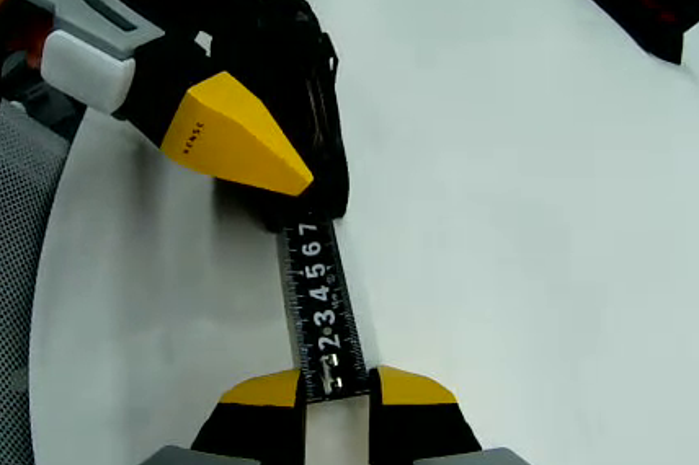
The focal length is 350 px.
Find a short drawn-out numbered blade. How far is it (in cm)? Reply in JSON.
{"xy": [332, 366], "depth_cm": 10.7}
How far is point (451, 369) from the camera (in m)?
0.123
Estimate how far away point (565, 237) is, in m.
0.146
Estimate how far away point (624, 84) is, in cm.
20.1
